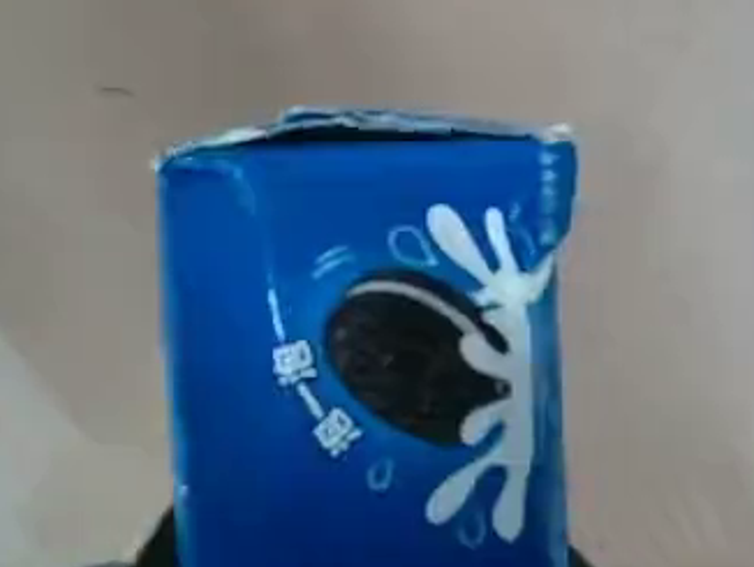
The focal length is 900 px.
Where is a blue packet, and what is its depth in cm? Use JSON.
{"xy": [359, 290], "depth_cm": 9.7}
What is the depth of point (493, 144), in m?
0.10
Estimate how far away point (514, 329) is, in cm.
9.9
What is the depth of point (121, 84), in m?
0.52
